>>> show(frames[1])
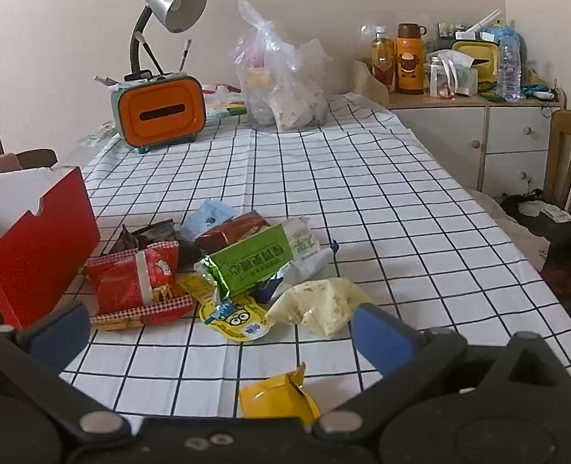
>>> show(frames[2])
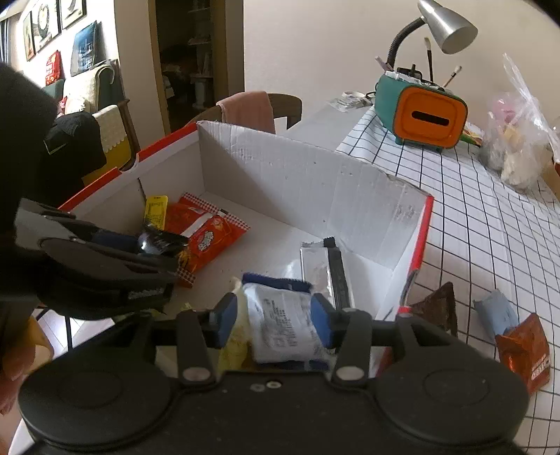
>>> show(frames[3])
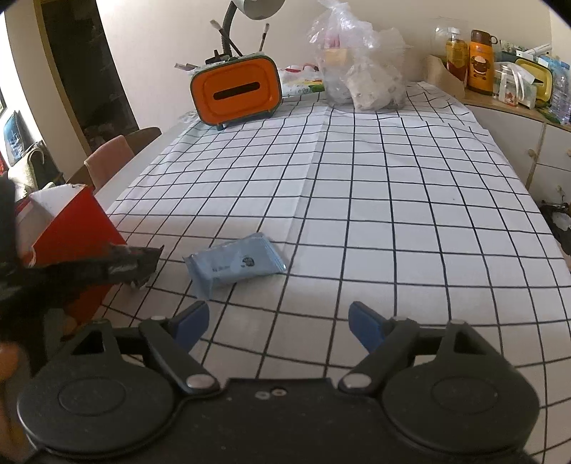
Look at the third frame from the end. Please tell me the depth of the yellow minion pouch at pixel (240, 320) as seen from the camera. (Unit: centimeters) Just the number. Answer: 34.7
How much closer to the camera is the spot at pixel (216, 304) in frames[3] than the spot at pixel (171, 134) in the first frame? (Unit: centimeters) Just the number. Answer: 59.1
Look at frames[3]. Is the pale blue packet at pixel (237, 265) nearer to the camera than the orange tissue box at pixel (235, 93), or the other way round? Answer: pale blue packet
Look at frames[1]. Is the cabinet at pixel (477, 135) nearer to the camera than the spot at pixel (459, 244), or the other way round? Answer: spot at pixel (459, 244)
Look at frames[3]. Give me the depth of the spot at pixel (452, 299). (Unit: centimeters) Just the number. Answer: 18.2
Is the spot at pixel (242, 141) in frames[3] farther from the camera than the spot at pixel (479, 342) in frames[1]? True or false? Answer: true
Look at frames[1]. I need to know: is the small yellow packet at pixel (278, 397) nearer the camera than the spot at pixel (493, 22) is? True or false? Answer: true
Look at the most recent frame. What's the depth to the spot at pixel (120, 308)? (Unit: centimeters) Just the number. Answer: 24.0
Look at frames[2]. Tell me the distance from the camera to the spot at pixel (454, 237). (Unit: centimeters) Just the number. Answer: 31.3
